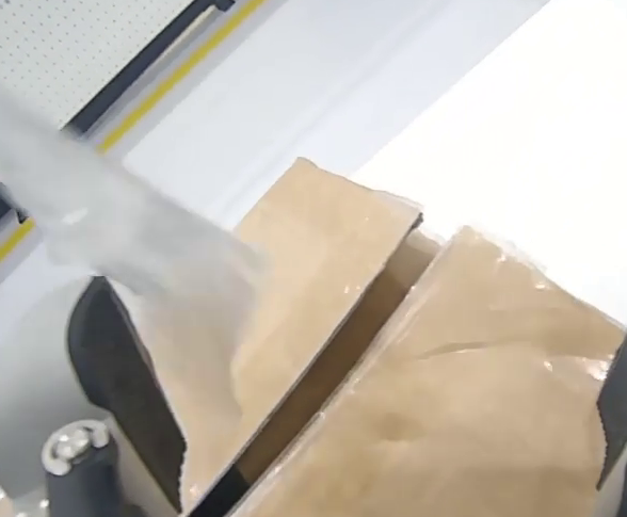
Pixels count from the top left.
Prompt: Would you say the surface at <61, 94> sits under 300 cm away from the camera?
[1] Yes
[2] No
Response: 1

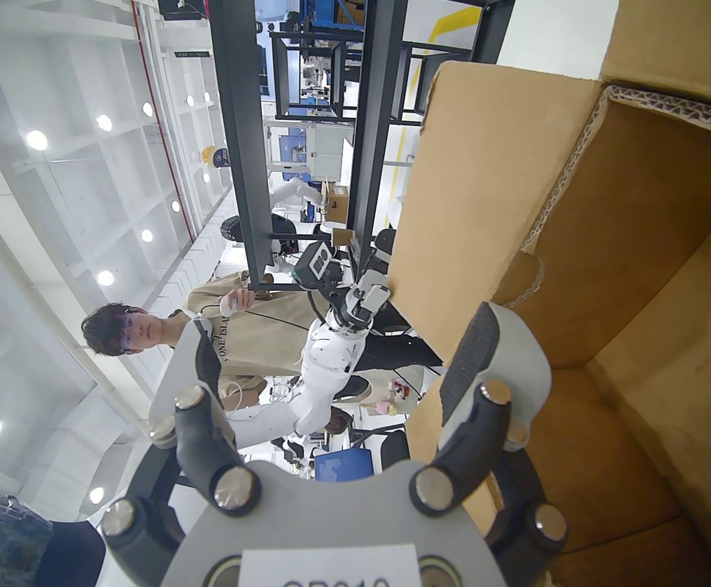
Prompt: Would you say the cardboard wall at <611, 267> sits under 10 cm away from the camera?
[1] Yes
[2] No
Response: 2

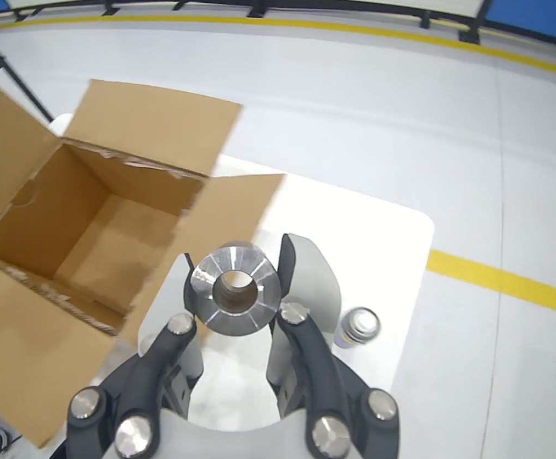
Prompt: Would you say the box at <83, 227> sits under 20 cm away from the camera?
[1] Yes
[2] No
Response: 2

